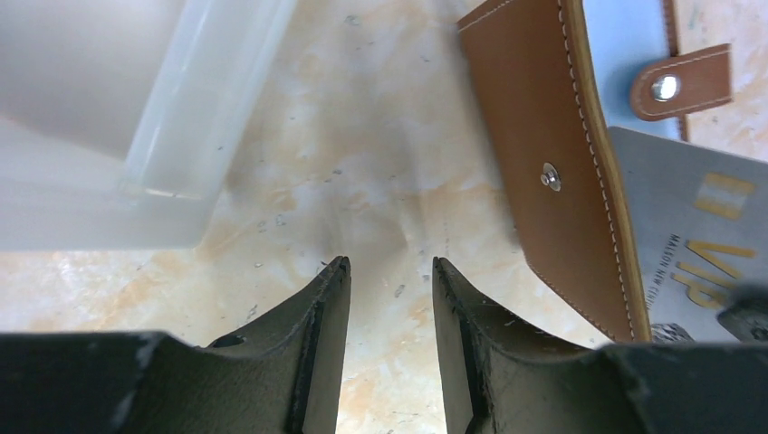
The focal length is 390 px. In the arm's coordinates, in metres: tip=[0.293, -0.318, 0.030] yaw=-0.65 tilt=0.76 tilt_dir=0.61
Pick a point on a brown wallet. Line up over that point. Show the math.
Brown wallet: at (521, 35)
Going straight down, the gripper lands at: (380, 257)
Gap right in the image ≈ 0.023 m
Gap up in the image ≈ 0.074 m
Image right, in the arm's axes = (cos(yaw), sin(yaw)) = (cos(-0.65), sin(-0.65)) = (0.796, -0.605)
Image up, in the arm's axes = (-sin(yaw), cos(yaw)) = (0.605, 0.796)
Move = gap right * image right + gap up * image up = 0.023 * (0.796, -0.605) + 0.074 * (0.605, 0.796) = (0.063, 0.045) m
Target = tip + move = (0.293, -0.318) + (0.063, 0.045) = (0.356, -0.273) m
Length of the move = sqrt(0.063^2 + 0.045^2) = 0.077 m
Lined up to begin with (within 0.02 m)? 0.077 >= 0.02, so no
